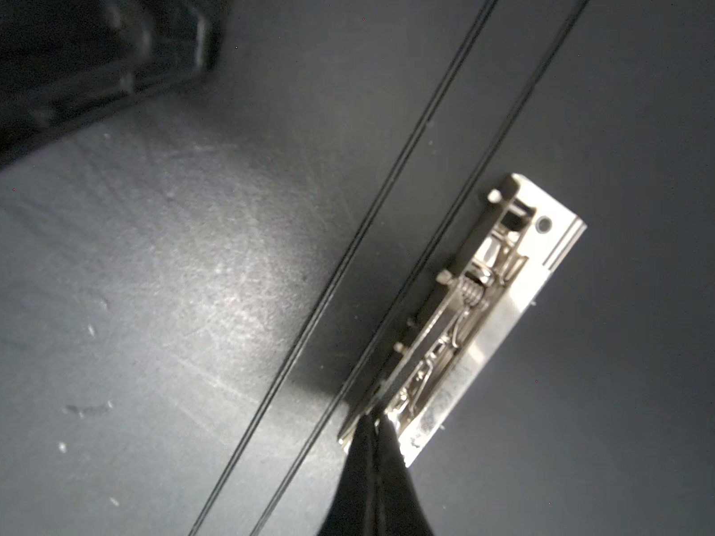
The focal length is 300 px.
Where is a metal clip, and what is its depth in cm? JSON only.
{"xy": [527, 231], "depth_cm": 8.5}
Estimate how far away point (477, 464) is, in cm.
11.2
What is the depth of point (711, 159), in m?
0.088
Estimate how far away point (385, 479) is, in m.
0.068
